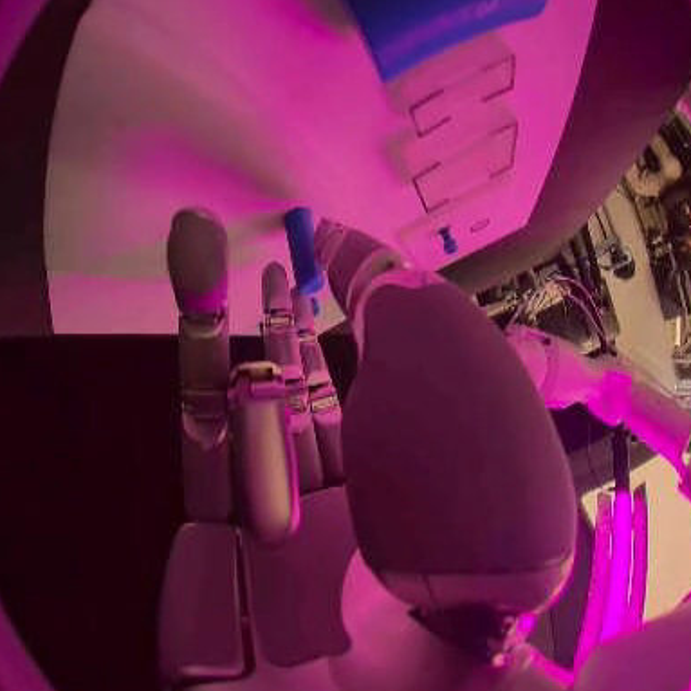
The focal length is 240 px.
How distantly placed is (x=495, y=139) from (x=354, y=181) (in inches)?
3.43

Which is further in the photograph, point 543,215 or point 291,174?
point 543,215

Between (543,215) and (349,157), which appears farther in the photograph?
(543,215)

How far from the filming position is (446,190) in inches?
5.40

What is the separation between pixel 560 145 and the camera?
0.128m

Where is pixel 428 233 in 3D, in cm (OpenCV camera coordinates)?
(8.0, -8.8, 21.8)

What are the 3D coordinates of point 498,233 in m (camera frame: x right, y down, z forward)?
(0.208, -0.123, 0.275)

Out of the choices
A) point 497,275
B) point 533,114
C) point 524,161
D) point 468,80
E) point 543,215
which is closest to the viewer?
point 468,80

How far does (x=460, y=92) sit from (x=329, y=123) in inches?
2.52

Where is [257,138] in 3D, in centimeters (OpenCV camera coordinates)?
(-4.1, -7.4, 9.0)

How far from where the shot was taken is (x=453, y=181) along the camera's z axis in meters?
0.131

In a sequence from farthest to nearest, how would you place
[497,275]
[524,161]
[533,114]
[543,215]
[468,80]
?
[497,275], [543,215], [524,161], [533,114], [468,80]

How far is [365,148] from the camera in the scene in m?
0.116

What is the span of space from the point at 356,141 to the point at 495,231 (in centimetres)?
24.7

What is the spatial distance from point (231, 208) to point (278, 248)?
53mm

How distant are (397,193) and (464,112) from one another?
0.072 meters

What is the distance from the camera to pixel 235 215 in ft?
0.413

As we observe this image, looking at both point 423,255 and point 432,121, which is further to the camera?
point 423,255

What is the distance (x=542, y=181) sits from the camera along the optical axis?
0.583 ft

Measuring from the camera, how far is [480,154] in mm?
111

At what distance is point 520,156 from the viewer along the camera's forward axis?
0.450 feet

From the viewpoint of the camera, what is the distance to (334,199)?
14.6cm

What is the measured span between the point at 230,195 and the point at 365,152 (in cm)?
7.6
